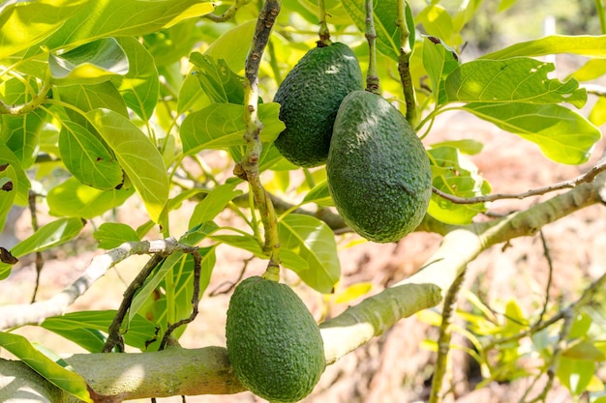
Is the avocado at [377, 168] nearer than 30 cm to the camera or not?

No.

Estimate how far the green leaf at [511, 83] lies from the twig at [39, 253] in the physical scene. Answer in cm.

49.6 cm.

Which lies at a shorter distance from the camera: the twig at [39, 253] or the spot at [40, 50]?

The spot at [40, 50].

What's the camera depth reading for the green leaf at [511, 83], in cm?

67.1 cm.

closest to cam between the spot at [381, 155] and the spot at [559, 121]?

The spot at [381, 155].

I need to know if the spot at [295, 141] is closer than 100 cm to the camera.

Yes.

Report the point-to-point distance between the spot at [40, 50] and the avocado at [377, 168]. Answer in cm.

23.6 cm.

